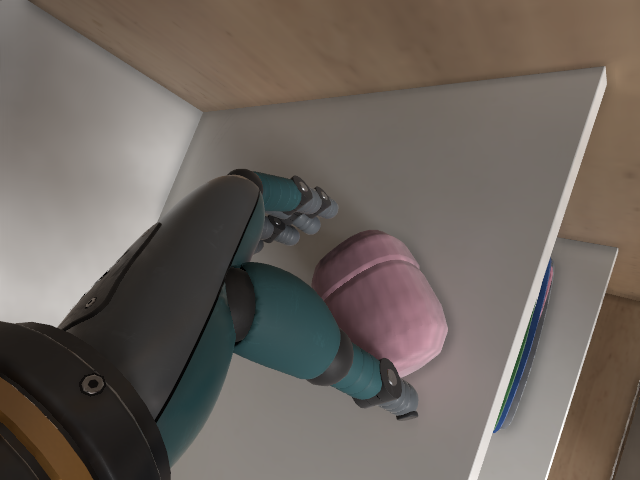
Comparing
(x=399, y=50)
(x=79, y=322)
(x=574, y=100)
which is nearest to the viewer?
(x=79, y=322)

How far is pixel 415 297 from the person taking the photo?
0.186m

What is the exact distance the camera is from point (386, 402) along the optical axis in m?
0.146

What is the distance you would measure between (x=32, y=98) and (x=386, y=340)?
20.33 inches

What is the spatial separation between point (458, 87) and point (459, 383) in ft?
0.697

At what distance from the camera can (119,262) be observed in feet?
0.319

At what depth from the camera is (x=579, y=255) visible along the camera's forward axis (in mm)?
503

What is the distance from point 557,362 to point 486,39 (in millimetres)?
459

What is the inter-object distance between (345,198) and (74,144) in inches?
15.74

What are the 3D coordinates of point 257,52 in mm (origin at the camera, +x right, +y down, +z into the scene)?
(-60, -181, 332)

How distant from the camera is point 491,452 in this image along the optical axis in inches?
19.70

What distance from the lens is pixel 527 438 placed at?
47.9cm

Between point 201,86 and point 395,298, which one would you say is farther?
point 201,86

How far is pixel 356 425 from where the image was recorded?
0.236m

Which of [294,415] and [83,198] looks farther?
[83,198]

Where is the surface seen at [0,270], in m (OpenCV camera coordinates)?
(-0.409, 0.039, 0.441)

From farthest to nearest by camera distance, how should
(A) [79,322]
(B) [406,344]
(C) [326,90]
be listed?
(C) [326,90]
(B) [406,344]
(A) [79,322]

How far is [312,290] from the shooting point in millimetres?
114

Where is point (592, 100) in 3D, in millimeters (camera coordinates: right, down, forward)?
(160, -82, 202)

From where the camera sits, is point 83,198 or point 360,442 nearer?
point 360,442

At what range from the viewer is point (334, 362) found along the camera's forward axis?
12.0cm

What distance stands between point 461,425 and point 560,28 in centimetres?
22.9

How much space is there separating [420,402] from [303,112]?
12.22 inches
